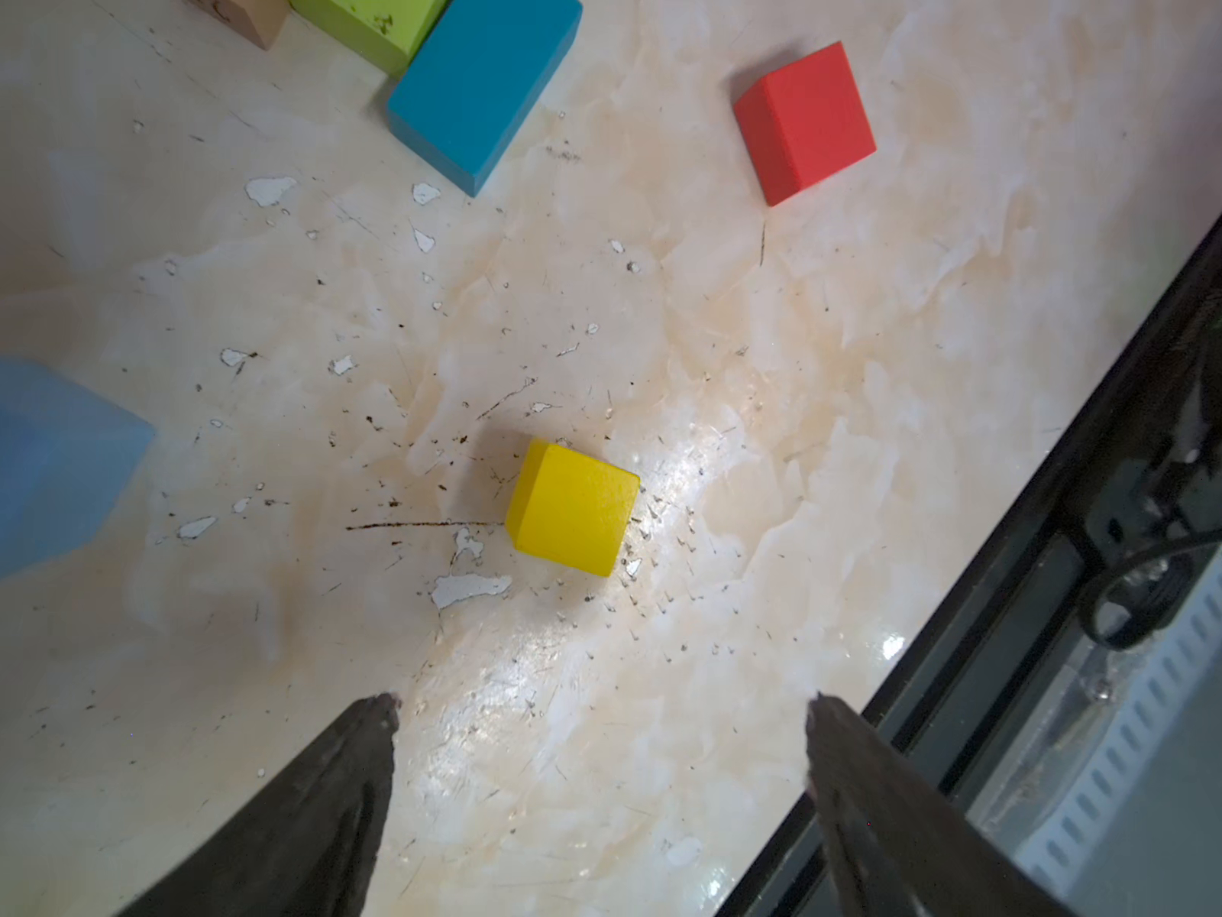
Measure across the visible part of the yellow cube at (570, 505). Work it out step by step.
Real size ≈ 2.5 cm
Opposite edges: (553, 561), (587, 455)
Apparent size = sqrt((587 - 553)^2 + (561 - 455)^2) = 111 px
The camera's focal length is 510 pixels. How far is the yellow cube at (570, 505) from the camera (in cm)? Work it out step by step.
Depth = focal length * real size / apparent size = 510 * 2.5 / 111 = 11.5 cm
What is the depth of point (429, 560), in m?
0.14
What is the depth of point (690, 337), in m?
0.15
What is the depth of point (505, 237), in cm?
13.7
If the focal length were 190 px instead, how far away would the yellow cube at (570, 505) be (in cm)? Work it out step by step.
Depth = focal length * real size / apparent size = 190 * 2.5 / 111 = 4.3 cm
